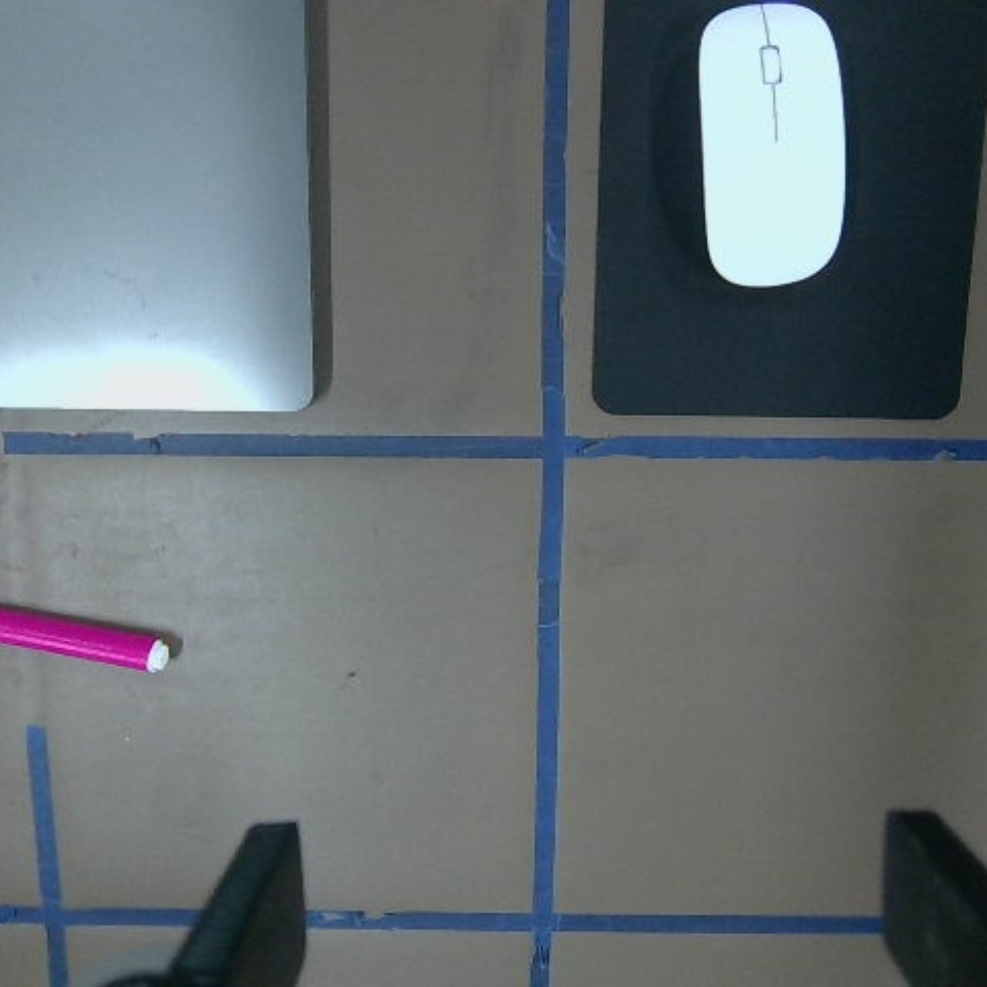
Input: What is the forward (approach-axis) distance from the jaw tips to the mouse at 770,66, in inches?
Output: 9.7 in ahead.
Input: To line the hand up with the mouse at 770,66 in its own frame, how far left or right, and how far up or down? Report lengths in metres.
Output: The gripper should go 0.089 m to the right and 0.203 m up.
